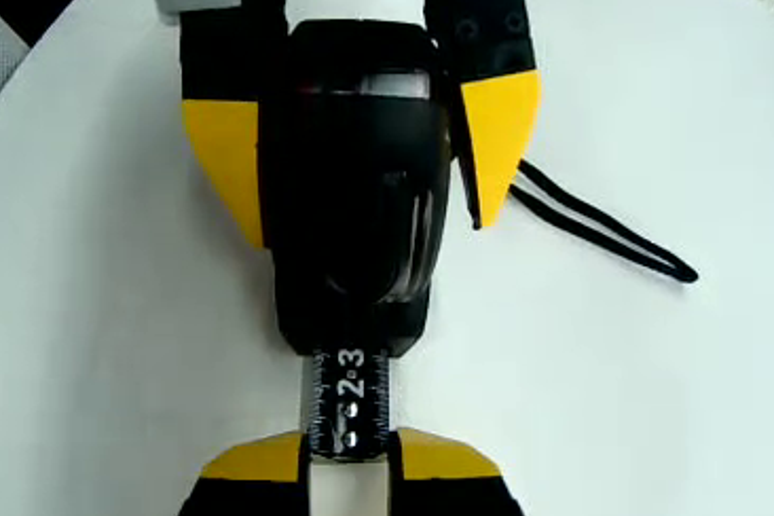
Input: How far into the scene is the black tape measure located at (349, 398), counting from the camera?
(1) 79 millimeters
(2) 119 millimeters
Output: (2) 119 millimeters
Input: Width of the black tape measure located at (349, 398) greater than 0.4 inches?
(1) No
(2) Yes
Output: (2) Yes
